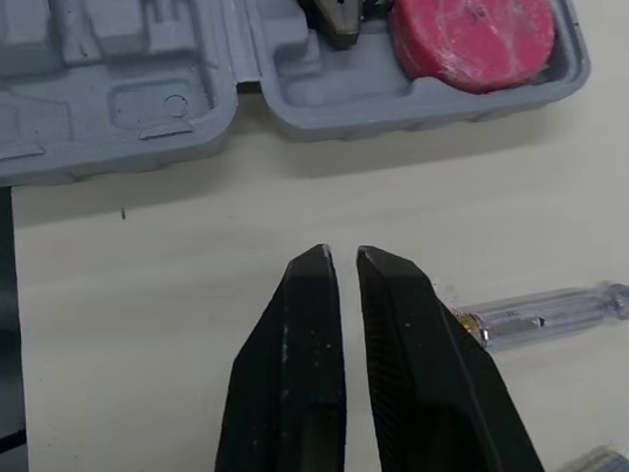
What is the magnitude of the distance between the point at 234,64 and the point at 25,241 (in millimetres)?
86

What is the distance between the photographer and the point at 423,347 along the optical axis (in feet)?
0.21

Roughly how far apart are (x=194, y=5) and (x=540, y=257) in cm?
15.0

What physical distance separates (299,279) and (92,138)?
0.291 feet

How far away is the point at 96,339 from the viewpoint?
0.14 m

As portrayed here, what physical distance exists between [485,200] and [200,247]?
0.10m

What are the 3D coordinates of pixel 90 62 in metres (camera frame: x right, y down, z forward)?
(-0.072, -0.056, 0.142)

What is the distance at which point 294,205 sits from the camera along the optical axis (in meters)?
0.15

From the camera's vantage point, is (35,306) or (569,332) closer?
(35,306)

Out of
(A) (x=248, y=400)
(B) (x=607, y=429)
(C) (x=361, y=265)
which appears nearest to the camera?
(A) (x=248, y=400)

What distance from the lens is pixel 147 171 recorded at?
0.15m

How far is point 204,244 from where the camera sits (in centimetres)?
14.9

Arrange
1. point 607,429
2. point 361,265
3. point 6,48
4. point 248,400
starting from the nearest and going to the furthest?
1. point 248,400
2. point 361,265
3. point 6,48
4. point 607,429

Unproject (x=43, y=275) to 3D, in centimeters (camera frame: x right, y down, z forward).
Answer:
(-8.4, 1.2, 14.0)

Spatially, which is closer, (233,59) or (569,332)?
(233,59)

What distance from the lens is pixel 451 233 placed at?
0.17 metres

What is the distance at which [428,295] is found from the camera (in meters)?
0.07

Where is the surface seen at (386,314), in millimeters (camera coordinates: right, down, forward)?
(11, 12, 71)

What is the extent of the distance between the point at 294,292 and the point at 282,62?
4.17 inches

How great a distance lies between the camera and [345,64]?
0.16m

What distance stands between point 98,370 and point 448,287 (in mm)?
118

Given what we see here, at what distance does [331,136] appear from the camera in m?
0.15

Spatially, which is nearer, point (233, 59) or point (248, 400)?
point (248, 400)
